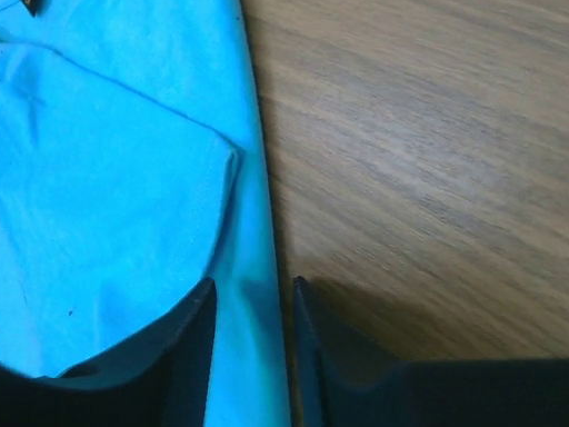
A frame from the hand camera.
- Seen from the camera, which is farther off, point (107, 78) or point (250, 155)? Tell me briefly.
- The more distant is point (107, 78).
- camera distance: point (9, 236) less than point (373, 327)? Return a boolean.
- False
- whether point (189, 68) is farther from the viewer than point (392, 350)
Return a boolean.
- True
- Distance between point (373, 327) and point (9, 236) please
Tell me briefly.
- Around 20.6 centimetres.
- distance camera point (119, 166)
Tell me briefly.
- I'd estimate 18.8 centimetres.
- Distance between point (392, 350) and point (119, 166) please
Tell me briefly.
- approx 13.4 centimetres
